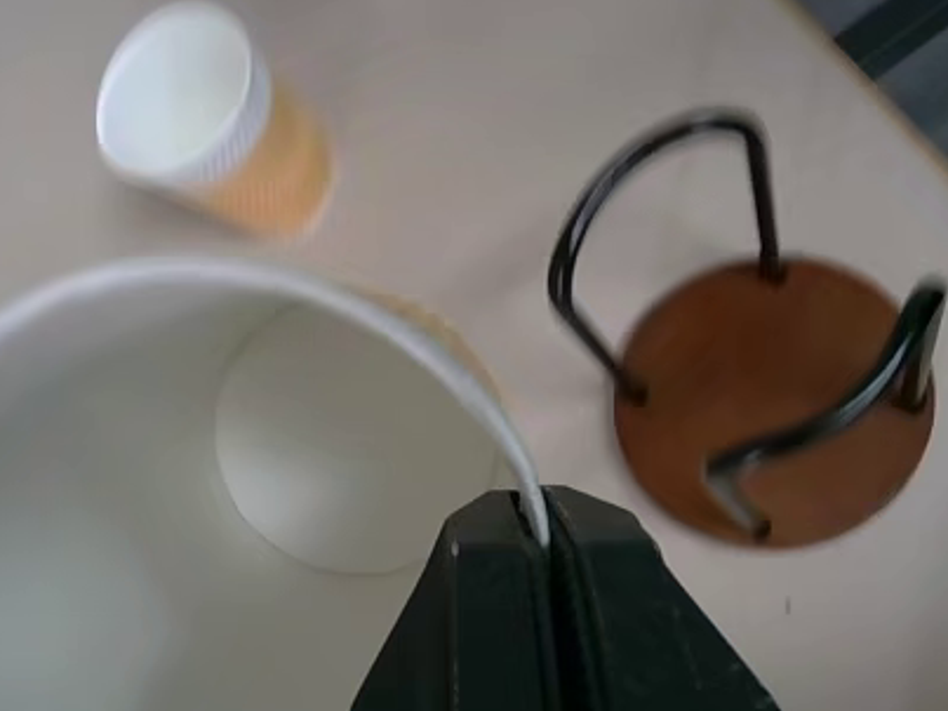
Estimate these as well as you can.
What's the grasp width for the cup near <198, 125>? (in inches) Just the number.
2.5
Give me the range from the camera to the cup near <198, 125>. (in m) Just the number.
0.336
